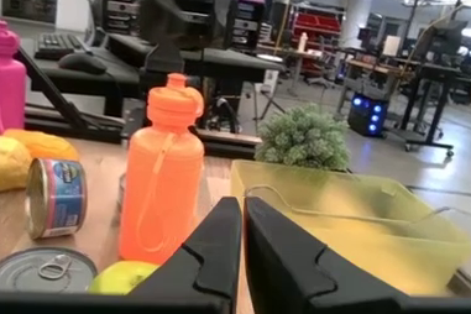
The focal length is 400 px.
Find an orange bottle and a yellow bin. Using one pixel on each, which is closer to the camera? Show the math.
Orange bottle: at (166, 148), depth ≈ 35.2 cm
Yellow bin: at (396, 249), depth ≈ 43.0 cm
Depths: 35.2 < 43.0
Closer: orange bottle
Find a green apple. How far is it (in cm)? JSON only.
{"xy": [116, 282], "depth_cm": 28.9}
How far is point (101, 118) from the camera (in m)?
0.825
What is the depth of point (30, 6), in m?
4.871
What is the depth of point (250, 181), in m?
0.586
